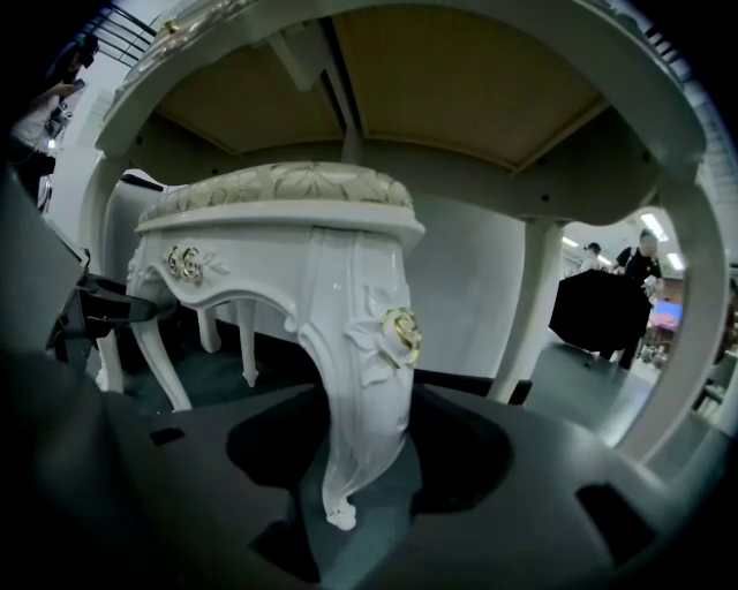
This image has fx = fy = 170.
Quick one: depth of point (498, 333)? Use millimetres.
It's roughly 412 mm from the lens.
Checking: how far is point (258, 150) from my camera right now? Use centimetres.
It's roughly 30.5 cm from the lens.
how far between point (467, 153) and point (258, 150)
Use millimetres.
Close to 465 mm.
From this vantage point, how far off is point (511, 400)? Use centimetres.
It's 41.3 cm away.
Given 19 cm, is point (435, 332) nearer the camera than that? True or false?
False
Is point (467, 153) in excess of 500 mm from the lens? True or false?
False
